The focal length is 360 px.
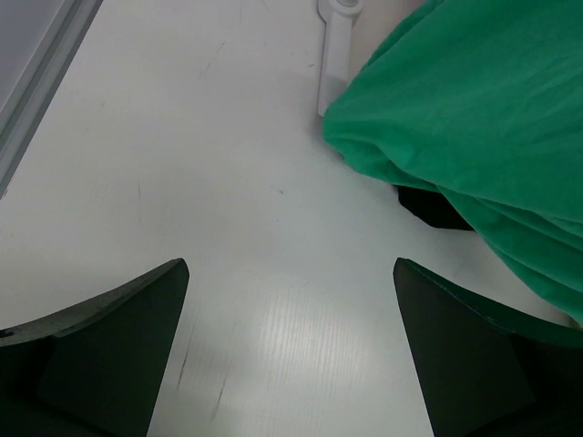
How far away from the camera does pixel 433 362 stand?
0.110 metres

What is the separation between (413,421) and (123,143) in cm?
42.8

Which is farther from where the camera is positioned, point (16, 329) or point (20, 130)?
point (20, 130)

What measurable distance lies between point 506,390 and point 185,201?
0.351 meters

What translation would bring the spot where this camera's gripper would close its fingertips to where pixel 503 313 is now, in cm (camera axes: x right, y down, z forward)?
(5.4, 0.5, -6.2)

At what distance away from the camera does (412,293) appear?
0.128 metres

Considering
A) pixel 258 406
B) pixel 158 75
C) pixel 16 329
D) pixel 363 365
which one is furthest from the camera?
pixel 158 75

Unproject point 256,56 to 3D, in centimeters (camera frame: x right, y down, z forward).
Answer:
(-4.7, -21.1, 44.9)

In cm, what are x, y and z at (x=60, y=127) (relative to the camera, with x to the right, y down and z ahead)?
(-24.4, -10.1, 37.1)

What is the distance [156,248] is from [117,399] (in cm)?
28.6

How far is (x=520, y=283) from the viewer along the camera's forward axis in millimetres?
449

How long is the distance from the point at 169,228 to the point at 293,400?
0.213 m

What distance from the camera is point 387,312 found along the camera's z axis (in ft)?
1.309

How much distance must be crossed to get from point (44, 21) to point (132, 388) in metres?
0.485

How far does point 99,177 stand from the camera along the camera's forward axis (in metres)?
0.366

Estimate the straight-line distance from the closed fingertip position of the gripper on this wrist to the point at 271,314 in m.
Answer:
0.234

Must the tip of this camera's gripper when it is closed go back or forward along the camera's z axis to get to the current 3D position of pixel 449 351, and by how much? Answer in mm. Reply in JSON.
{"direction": "back", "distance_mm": 52}

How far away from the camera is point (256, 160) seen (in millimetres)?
411

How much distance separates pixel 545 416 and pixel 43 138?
44.4cm

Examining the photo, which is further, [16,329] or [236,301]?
[236,301]

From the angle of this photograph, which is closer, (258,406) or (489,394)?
(489,394)

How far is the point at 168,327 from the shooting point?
12.9 cm

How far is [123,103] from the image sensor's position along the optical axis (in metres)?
0.393

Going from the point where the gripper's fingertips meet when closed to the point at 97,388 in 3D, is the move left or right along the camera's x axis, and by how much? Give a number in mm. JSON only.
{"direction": "left", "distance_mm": 44}

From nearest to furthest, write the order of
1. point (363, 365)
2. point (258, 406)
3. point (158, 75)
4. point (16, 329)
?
point (16, 329) → point (258, 406) → point (363, 365) → point (158, 75)

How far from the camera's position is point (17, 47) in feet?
1.273

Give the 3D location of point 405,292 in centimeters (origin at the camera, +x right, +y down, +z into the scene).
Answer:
(4.3, 2.6, 13.6)
